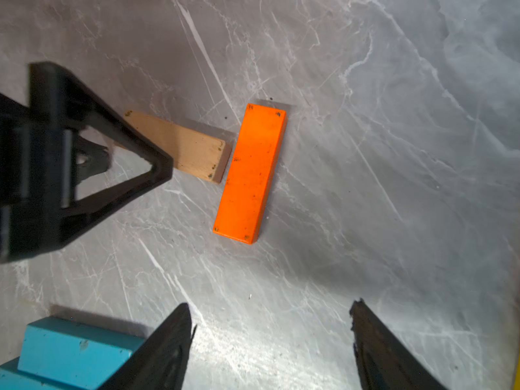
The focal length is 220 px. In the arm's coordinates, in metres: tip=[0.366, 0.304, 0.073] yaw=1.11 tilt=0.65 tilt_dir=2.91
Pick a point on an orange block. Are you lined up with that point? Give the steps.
Orange block: at (256, 153)
Going straight down, the gripper lands at: (287, 284)
Offset right in the picture ≈ -0.020 m
Offset up in the picture ≈ 0.083 m
Picture right, in the arm's axes = (cos(yaw), sin(yaw)) = (cos(1.11), sin(1.11)) = (0.445, 0.896)
Picture up, in the arm's axes = (-sin(yaw), cos(yaw)) = (-0.896, 0.445)
Move = offset right · picture right + offset up · picture up = -0.020 · (0.445, 0.896) + 0.083 · (-0.896, 0.445) = (-0.083, 0.019) m
Goal = tip + move = (0.366, 0.304) + (-0.083, 0.019) = (0.283, 0.323) m
Length of the move = √((-0.083)² + 0.019²) = 0.085 m
Lined up (within 0.02 m)? 0.085 ≥ 0.02, so no
